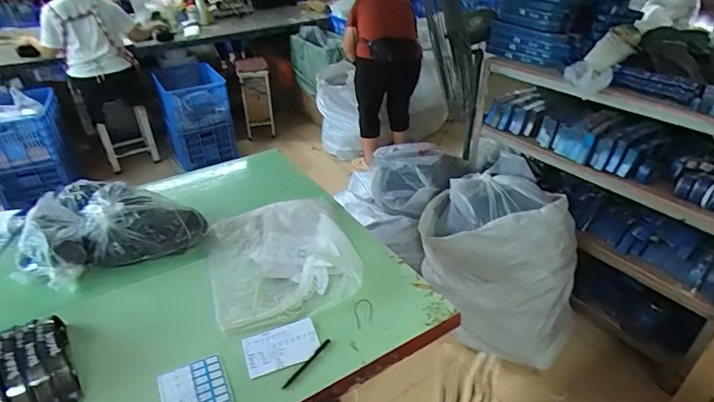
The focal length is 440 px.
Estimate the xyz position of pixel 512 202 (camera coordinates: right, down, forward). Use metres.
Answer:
(0.616, 0.008, 1.733)

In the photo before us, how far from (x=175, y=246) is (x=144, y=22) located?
5.623 ft

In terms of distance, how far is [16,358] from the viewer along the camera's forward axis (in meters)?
0.78

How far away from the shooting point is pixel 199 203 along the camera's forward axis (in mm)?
1374

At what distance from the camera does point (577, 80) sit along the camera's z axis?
1448 millimetres

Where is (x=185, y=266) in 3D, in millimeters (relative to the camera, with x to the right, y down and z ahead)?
(-442, 169, 1125)

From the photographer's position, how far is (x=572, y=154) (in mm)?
1616

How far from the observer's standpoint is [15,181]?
2.08 metres

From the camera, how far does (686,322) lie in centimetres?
149.1

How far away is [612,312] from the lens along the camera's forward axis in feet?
5.49

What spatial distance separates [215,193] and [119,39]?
1331mm

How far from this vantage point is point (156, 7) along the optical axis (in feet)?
7.19

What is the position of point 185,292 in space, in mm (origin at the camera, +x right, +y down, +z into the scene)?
(-426, 229, 1089)

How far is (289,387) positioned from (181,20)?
7.268 ft

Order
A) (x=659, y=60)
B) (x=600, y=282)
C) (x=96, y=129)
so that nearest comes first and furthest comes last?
(x=659, y=60)
(x=600, y=282)
(x=96, y=129)

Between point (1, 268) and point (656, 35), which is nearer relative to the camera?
point (1, 268)

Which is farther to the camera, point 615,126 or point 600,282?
point 600,282

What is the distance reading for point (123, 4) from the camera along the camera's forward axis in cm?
221.2

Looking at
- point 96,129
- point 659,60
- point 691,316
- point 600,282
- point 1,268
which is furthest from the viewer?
point 96,129

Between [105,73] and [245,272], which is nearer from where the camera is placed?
[245,272]

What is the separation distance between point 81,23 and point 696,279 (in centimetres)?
259.1

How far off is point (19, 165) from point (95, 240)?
54.93 inches

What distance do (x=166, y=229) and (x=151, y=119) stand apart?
1640mm
